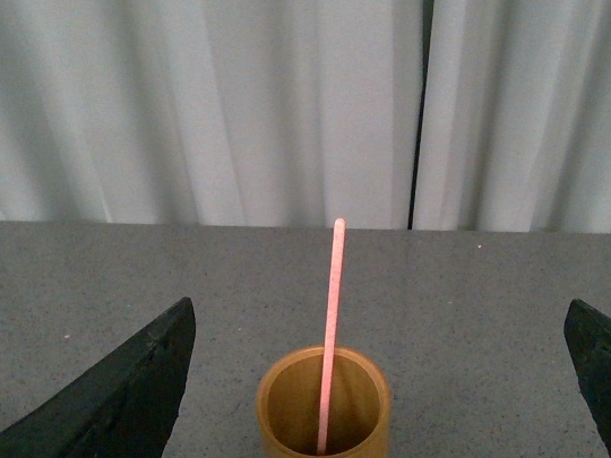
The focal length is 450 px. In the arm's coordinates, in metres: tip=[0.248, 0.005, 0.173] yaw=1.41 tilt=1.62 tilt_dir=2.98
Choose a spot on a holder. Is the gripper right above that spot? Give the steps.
Holder: pixel (362, 411)
Spot straight below the gripper: below the image
Gap right in the image ≈ 0.005 m
Gap up in the image ≈ 0.124 m
Image right, in the arm's axes = (cos(yaw), sin(yaw)) = (cos(1.41), sin(1.41)) = (0.160, 0.987)
Image up, in the arm's axes = (-sin(yaw), cos(yaw)) = (-0.987, 0.160)
Move = gap right × image right + gap up × image up = 0.005 × (0.160, 0.987) + 0.124 × (-0.987, 0.160) = (-0.122, 0.025) m
New position = tip + move = (0.248, 0.005) + (-0.122, 0.025) = (0.126, 0.030) m
Distance to move = √((-0.122)² + 0.025²) = 0.125 m
Lined up (within 0.02 m)? 0.125 ≥ 0.02, so no
